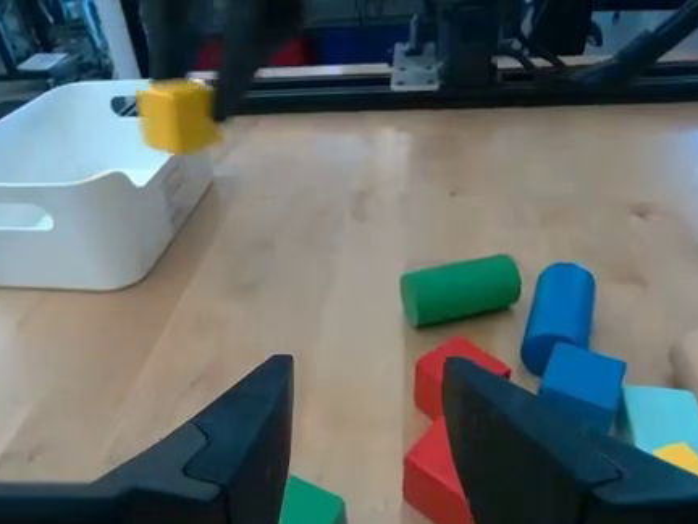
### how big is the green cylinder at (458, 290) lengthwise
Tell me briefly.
Approximately 6 cm.

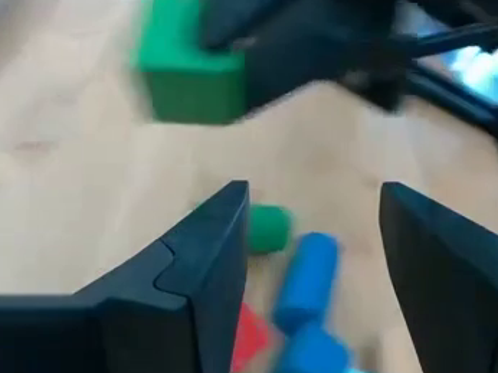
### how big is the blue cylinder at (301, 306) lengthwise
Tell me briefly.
Approximately 7 cm.

